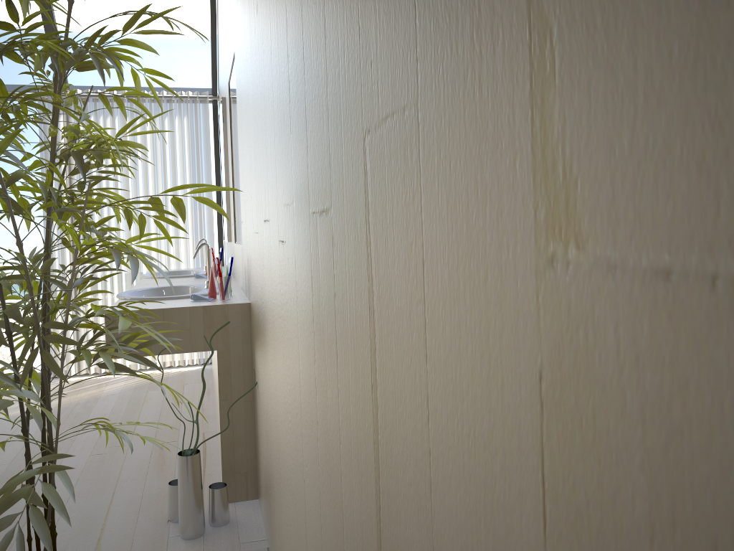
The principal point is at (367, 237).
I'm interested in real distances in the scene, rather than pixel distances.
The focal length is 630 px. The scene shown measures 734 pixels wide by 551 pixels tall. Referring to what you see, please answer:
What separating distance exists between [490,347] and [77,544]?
7.55ft

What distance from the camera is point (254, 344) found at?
238cm

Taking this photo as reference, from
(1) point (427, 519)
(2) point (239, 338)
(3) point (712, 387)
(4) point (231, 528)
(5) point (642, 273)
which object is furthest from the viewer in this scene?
(2) point (239, 338)

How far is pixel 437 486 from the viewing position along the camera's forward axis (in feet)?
1.68

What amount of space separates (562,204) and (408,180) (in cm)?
24

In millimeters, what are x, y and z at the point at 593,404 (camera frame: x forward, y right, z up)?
(300, 107, -79)

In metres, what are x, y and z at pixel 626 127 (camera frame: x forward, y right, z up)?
(0.27, 0.11, 0.05)

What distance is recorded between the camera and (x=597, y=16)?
0.28 m

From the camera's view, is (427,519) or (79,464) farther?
(79,464)

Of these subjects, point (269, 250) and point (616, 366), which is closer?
point (616, 366)

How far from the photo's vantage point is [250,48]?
6.61ft

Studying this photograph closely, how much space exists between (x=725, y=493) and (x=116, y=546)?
237cm

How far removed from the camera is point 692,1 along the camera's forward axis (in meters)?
0.23

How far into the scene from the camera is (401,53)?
1.83ft

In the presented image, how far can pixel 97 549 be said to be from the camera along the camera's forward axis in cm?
214

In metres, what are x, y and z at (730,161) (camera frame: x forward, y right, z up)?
(0.22, 0.12, 0.03)

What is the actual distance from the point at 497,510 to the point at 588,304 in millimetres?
178

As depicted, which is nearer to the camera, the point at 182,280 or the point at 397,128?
the point at 397,128

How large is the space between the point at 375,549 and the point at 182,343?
184 centimetres

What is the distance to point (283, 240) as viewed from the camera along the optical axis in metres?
1.40

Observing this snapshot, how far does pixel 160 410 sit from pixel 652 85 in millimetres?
3901

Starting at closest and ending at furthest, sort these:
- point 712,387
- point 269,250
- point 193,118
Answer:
point 712,387, point 269,250, point 193,118

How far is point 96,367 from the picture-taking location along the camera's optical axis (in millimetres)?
4686
